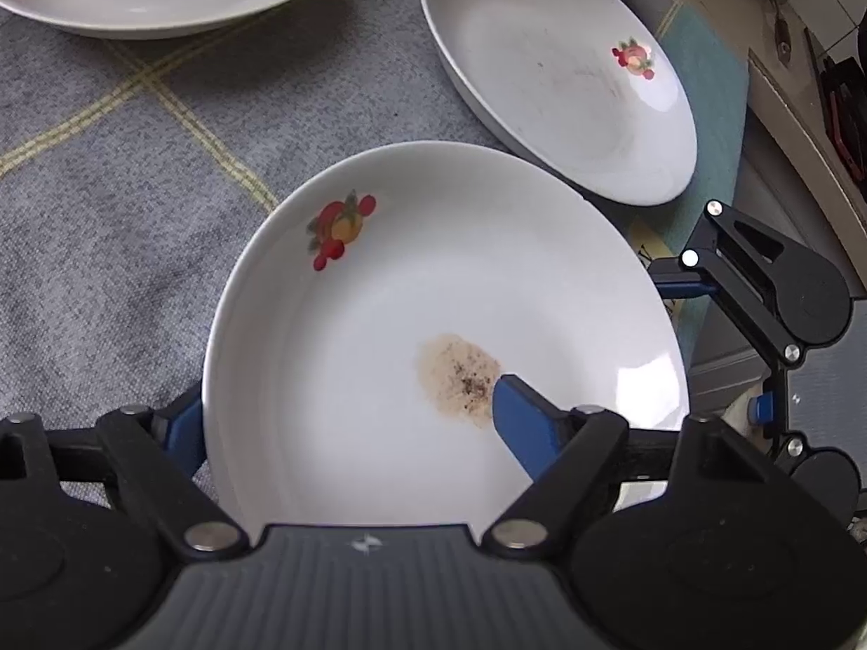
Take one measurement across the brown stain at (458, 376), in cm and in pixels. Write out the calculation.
Physical span ≈ 2.6 cm
Opposite edges: (445, 413), (471, 342)
Apparent span = √((471 − 445)² + (413 − 342)²) = 76 px
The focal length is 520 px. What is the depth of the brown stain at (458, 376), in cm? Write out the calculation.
Depth = focal length × physical span / apparent span = 520 × 2.6 / 76 = 17.8 cm
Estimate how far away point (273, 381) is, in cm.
14.6
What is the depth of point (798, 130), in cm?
46.3
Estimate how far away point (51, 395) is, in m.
0.137
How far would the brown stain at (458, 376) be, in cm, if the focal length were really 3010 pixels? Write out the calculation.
Depth = focal length × physical span / apparent span = 3010 × 2.6 / 76 = 103.0 cm
